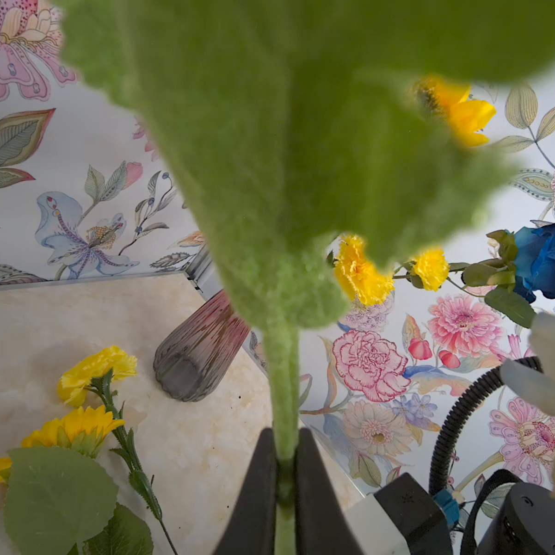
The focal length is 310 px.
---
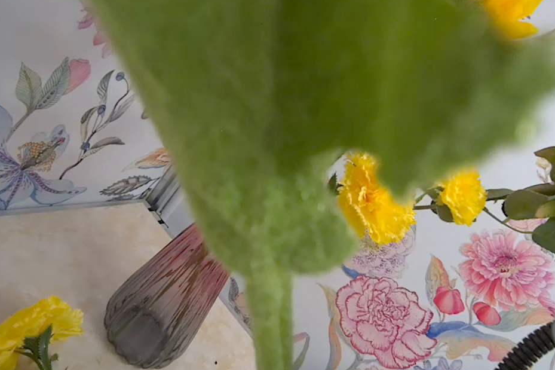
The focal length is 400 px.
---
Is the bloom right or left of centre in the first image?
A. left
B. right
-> B. right
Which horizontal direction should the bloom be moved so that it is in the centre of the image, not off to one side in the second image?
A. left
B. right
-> A. left
